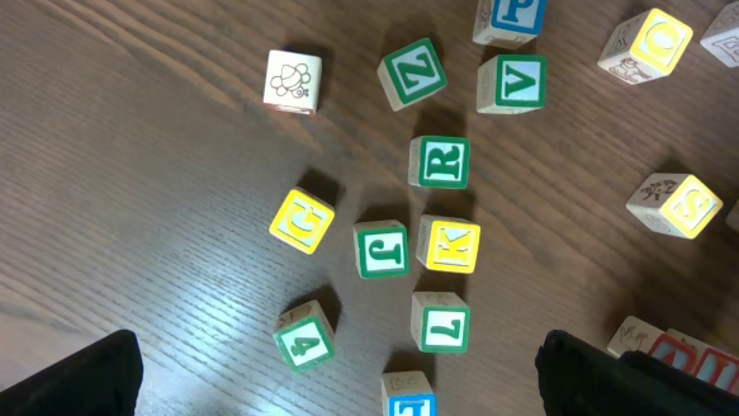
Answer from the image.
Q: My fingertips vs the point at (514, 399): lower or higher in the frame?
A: The fingertips are higher in the frame.
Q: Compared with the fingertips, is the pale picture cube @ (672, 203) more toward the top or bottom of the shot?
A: The pale picture cube @ (672, 203) is closer to the top edge than the fingertips.
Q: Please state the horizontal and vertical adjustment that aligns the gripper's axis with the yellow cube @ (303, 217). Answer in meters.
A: Shift 0.019 m to the left and 0.040 m down.
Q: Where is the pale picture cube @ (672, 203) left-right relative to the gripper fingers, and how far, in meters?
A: Maybe 0.206 m to the right.
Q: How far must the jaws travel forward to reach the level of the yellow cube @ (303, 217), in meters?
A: I'd say 0.147 m.
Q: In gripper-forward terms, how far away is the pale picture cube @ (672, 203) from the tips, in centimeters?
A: About 15.6 cm.
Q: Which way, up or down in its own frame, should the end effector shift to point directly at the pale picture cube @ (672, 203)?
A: It's down.
